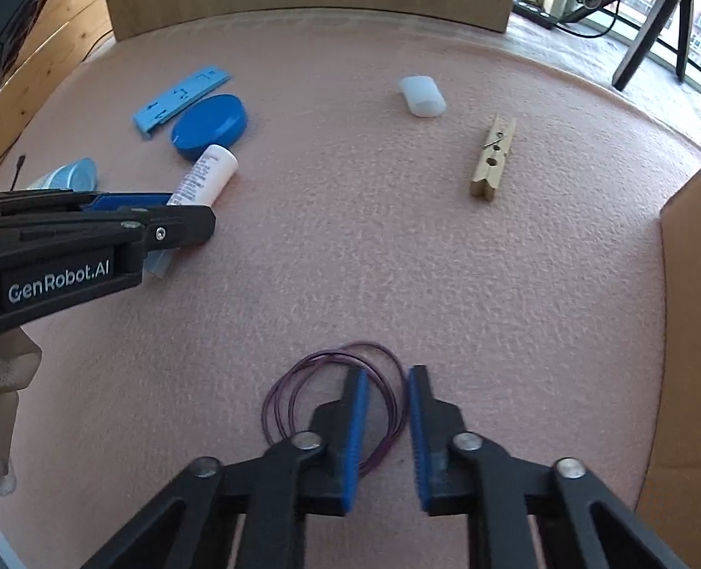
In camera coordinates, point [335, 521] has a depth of 10.2 centimeters.
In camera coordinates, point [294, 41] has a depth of 21.4 centimeters.
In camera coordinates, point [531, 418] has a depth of 10.7 centimeters.
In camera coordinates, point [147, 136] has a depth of 18.9 centimeters.
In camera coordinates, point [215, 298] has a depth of 13.8 centimeters.
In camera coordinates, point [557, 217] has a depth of 13.7 centimeters.
